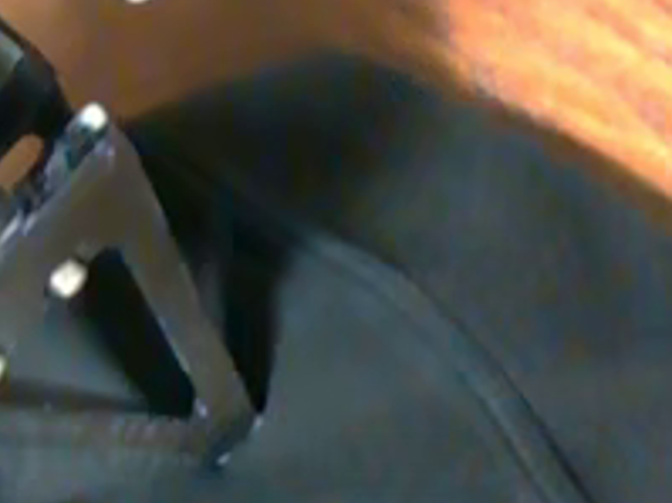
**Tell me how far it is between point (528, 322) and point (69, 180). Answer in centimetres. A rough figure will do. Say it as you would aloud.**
thirteen centimetres

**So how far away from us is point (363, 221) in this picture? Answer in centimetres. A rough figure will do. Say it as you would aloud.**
twenty-nine centimetres

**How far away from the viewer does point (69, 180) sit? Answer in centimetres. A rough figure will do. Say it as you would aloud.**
nineteen centimetres

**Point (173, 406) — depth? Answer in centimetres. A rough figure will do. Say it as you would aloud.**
twenty-four centimetres

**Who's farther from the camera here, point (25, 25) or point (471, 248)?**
point (25, 25)

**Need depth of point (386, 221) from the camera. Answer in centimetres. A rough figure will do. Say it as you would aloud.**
twenty-nine centimetres

